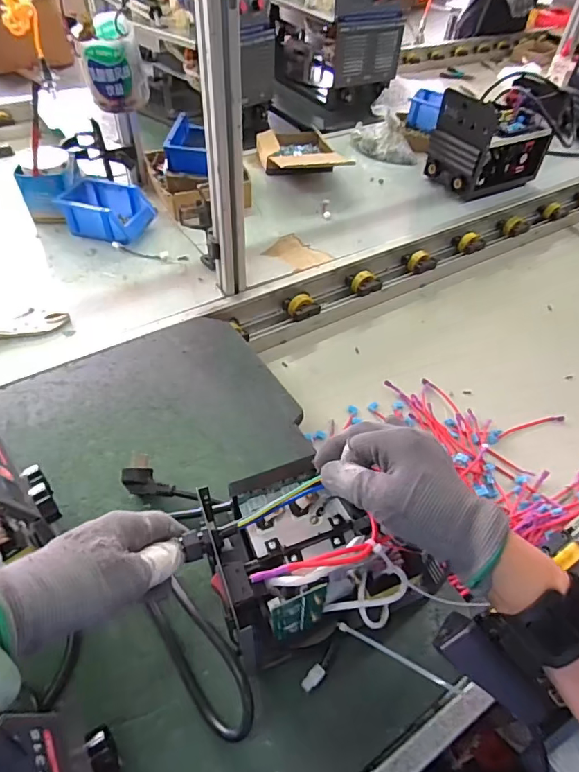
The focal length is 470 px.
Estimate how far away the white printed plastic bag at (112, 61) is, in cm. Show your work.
Edges: (98, 13), (125, 112)
Actual size ≈ 10.8 cm
Apparent size = √((125 - 98)² + (112 - 13)²) = 103 px
Depth = focal length × actual size / apparent size = 470 × 10.8 / 103 = 49.3 cm
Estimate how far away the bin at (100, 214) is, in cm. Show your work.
Edges: (55, 200), (154, 220)
Actual size ≈ 19.5 cm
Apparent size = √((154 - 55)² + (220 - 200)²) = 101 px
Depth = focal length × actual size / apparent size = 470 × 19.5 / 101 = 90.7 cm
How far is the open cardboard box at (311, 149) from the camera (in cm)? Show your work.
Edges: (260, 164), (353, 159)
Actual size ≈ 22.4 cm
Apparent size = √((353 - 260)² + (164 - 159)²) = 93 px
Depth = focal length × actual size / apparent size = 470 × 22.4 / 93 = 113.2 cm
